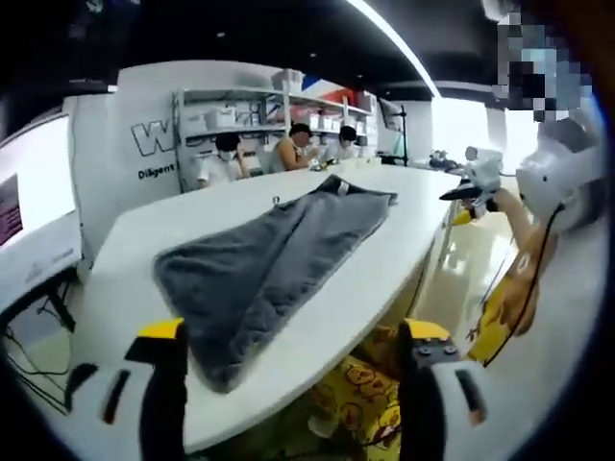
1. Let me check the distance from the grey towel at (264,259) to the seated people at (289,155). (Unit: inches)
Somewhere around 91.1 in.
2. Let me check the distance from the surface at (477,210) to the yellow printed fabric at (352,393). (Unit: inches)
Somewhere around 20.0 in.
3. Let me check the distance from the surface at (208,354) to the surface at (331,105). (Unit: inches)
Somewhere around 179.6 in.
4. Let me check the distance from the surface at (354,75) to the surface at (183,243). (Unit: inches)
Somewhere around 238.4 in.
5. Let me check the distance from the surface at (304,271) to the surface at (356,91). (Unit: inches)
Somewhere around 243.7 in.
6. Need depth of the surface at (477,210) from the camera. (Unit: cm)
Maybe 35.7 cm.
